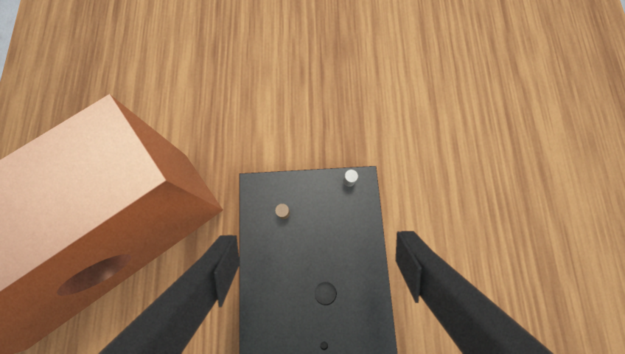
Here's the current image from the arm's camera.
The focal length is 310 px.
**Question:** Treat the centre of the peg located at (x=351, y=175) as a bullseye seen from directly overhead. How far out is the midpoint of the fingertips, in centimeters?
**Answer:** 5

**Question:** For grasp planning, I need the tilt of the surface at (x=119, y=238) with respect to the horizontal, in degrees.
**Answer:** 90

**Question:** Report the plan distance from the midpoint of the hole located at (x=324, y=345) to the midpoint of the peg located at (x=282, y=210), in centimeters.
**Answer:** 8

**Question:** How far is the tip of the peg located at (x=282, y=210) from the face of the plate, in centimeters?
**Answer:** 1

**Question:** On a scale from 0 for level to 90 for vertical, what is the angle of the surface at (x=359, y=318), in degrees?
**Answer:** 0

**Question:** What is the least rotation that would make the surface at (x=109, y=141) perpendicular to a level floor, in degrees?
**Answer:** 90

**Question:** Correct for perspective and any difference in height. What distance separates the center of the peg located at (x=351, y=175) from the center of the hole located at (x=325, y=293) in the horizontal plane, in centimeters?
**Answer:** 7

